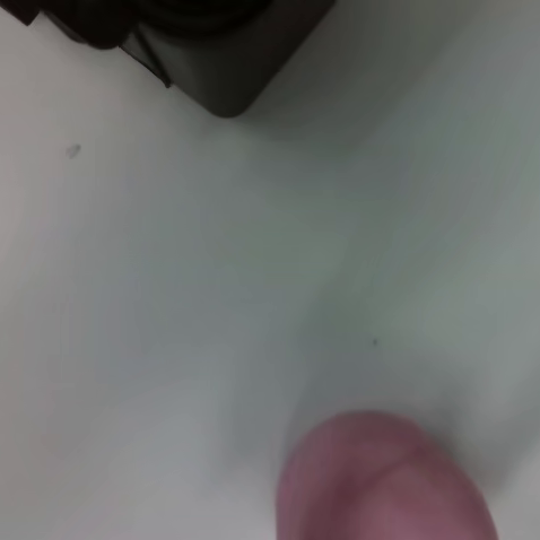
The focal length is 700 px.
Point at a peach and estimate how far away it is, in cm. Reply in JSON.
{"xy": [388, 480], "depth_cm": 22.7}
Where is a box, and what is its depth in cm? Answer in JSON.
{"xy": [208, 46], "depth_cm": 14.7}
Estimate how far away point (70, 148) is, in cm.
24.1
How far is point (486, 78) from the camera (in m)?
0.242
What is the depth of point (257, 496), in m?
0.247
